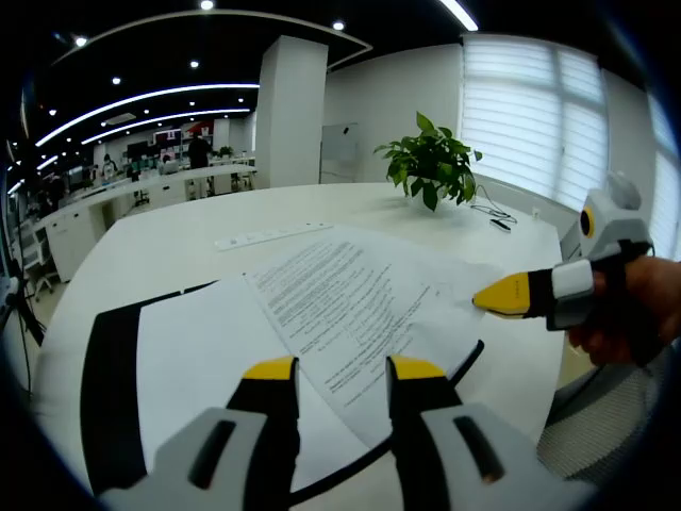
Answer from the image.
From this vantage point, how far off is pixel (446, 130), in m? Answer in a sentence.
That's 0.739 metres.
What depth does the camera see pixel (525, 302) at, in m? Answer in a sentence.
That's 0.105 metres.
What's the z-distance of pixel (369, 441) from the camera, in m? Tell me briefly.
0.128 metres, roughly.
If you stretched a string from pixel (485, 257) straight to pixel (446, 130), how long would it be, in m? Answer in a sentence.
It comes to 0.579 metres.
